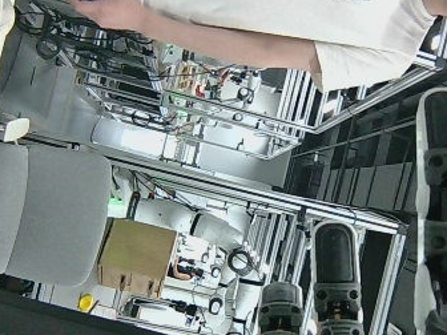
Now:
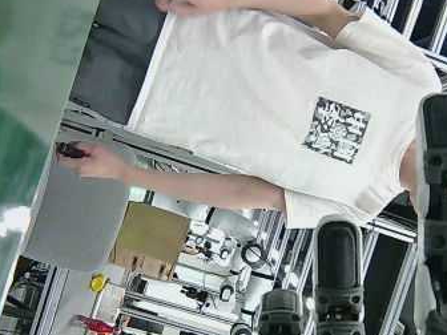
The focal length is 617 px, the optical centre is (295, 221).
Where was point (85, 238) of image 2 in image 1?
[67, 251]
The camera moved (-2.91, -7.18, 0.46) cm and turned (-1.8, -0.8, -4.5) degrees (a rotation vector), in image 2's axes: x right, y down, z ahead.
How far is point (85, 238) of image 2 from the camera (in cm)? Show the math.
Match in image 1: (67, 251)
Lens distortion: small
Corrected for the turn = (67, 251) rotated by (1.8, 0.8, 4.5) degrees = (76, 214)
Parallax in y = 214 - 238 = -24 px
Pixels from centre = 214 - 221 = -7 px
Depth = (focal length × move down - pixels from centre × move ahead) / parallax = (617 × (-7.18) - (-7) × 0.46) / (-24) = (-4430.06 - (-3.22)) / (-24) = -4426.84 / (-24) = 184.5 cm
